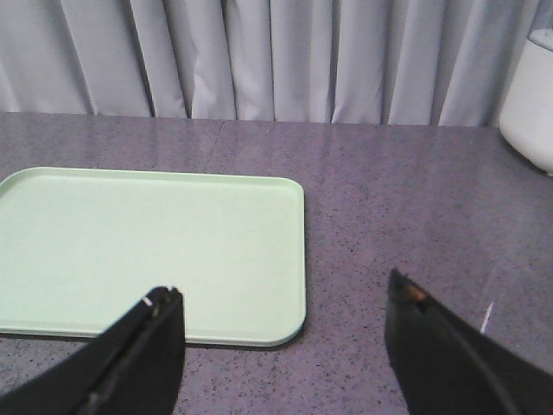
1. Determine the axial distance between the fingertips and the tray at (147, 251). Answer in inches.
11.5 in more.
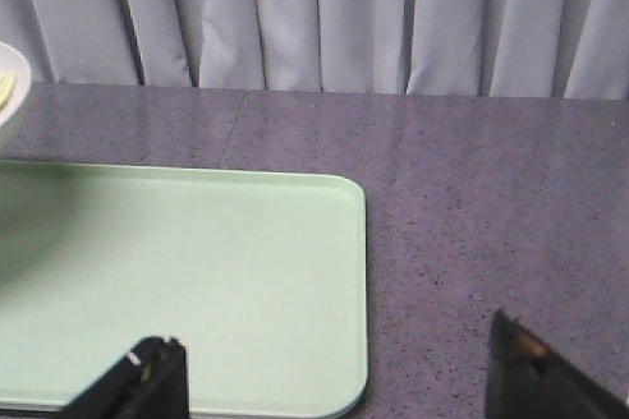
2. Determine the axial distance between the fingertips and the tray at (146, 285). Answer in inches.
11.4 in more.
